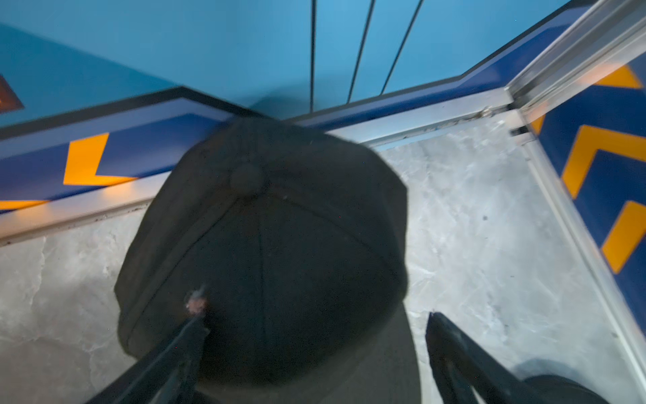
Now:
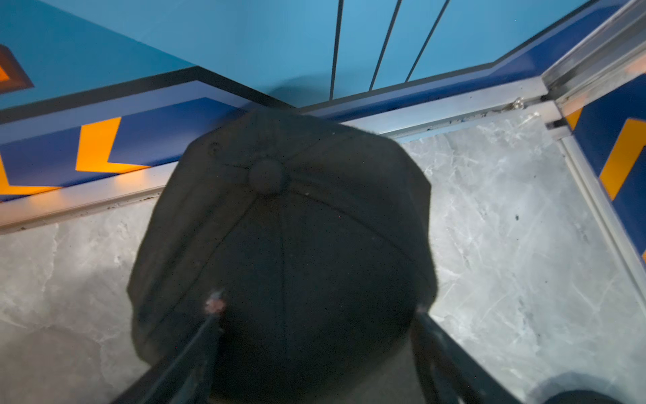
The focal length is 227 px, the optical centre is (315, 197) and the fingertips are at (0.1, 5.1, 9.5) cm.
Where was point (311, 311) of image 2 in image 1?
[286, 307]
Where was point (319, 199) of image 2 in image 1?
[296, 202]
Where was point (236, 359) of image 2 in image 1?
[220, 353]
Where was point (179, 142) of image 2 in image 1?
[167, 154]
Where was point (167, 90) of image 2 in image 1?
[153, 107]
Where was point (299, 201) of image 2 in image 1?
[277, 204]
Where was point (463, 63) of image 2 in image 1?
[434, 76]
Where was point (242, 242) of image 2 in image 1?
[221, 243]
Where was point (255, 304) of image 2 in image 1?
[236, 303]
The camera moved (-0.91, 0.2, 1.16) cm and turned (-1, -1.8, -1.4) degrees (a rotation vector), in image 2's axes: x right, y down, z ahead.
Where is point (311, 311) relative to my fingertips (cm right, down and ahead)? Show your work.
In image 1: (286, 307)
Lens distortion: small
With the camera's turn undone = (286, 307) rotated by (1, 1.8, 1.4) degrees = (291, 301)
Parallax in x = 291 - 311 = -20 px
Pixels from centre = 291 - 315 = -24 px
Depth = (focal length * move right - pixels from centre * move ahead) / parallax = (227 * (-0.91) - (-24) * 1.16) / (-20) = (-206.57 - (-27.84)) / (-20) = -178.73 / (-20) = 8.9 cm
Right of the camera: about -0.2 cm
Down from the camera: about 4.2 cm
From the fingertips = (right, down, depth) - fingertips = (-0.2, 4.2, 8.9) - (0.1, 5.1, 9.5) = (-0.3, -0.9, -0.6) cm
Between the fingers? maybe
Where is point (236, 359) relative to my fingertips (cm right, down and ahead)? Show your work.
In image 1: (220, 353)
Lens distortion: small
With the camera's turn undone = (220, 353) rotated by (1, 1.8, 1.4) degrees = (226, 343)
Parallax in y = 343 - 359 = -16 px
Pixels from centre = 343 - 197 = 146 px
Depth = (focal length * move down - pixels from centre * move ahead) / parallax = (227 * 0.2 - 146 * 1.16) / (-16) = (45.4 - 169.36) / (-16) = -123.96 / (-16) = 7.7 cm
Right of the camera: about -2.7 cm
Down from the camera: about 5.2 cm
From the fingertips = (right, down, depth) - fingertips = (-2.7, 5.2, 7.7) - (0.1, 5.1, 9.5) = (-2.8, 0.1, -1.8) cm
Between the fingers? maybe
